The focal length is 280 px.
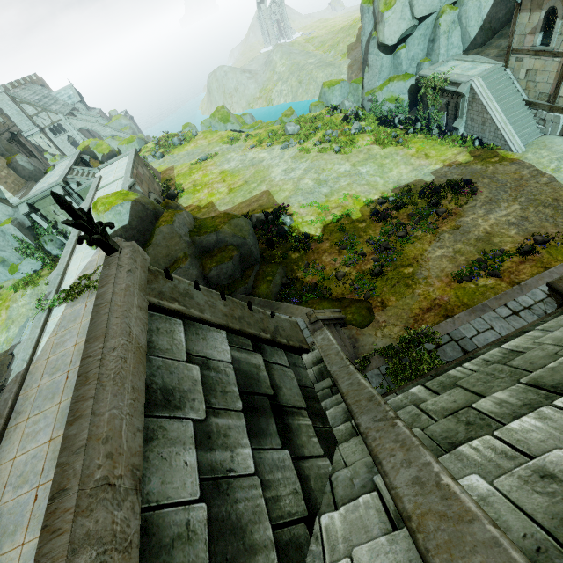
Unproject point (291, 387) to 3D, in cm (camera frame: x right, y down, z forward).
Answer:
(16, 168, 447)

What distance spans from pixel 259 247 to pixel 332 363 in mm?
13496

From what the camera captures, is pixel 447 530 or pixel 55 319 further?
pixel 55 319

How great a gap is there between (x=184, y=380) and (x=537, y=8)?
27317 mm

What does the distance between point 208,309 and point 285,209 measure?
1820 centimetres

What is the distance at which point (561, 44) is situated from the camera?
16.4m

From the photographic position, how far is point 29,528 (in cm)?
749

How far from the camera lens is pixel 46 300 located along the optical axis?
47.5 feet

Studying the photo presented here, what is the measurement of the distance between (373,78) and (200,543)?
3459 cm

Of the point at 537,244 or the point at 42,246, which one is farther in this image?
the point at 42,246

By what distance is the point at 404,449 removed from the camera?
127 inches

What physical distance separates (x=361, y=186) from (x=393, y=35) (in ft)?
45.6

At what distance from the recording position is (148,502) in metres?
2.12

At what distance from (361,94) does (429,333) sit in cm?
2899

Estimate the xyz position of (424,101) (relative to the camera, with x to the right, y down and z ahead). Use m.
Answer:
(12.64, -15.91, 24.89)

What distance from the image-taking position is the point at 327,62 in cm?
5794

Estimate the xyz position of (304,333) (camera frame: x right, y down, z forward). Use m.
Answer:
(1.17, 2.64, 14.19)

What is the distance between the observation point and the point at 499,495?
236 cm

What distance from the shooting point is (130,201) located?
1645cm

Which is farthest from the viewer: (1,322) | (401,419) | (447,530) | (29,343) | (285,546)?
(1,322)

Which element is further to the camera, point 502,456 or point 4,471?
point 4,471

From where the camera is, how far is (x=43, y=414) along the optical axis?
32.6 ft

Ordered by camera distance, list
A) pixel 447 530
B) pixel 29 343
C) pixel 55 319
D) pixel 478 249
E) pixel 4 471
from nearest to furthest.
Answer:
pixel 447 530, pixel 4 471, pixel 29 343, pixel 55 319, pixel 478 249
